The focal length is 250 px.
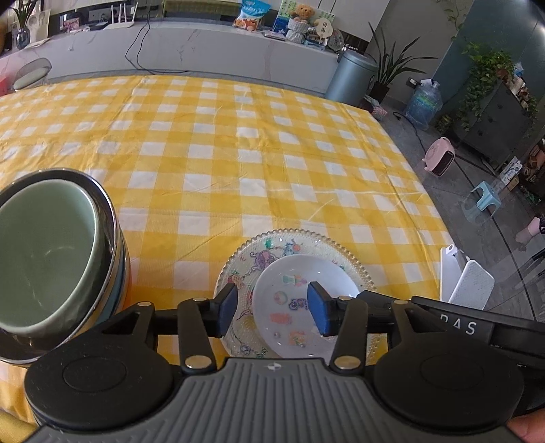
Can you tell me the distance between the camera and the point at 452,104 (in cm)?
190.3

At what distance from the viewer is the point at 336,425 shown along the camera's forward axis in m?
0.04

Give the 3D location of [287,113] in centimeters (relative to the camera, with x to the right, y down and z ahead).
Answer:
(2.6, -20.7, 42.7)

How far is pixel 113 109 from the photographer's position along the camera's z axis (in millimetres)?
316

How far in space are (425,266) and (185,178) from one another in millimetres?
322

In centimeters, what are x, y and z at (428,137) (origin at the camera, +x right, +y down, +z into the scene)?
(138.5, -80.1, 185.5)

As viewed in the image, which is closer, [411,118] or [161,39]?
[161,39]

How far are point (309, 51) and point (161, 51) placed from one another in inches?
36.81

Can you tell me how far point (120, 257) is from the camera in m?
0.12

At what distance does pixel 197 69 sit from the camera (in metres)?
1.34

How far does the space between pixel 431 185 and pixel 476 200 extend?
2.030 feet

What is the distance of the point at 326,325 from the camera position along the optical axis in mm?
105

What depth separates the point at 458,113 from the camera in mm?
1899

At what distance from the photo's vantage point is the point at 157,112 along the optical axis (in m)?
0.33

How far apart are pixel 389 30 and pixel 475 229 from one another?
1595 millimetres

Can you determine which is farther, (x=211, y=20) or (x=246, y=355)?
(x=211, y=20)

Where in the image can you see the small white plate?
(302, 296)

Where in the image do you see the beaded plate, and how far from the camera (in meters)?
[327, 240], 0.242 meters
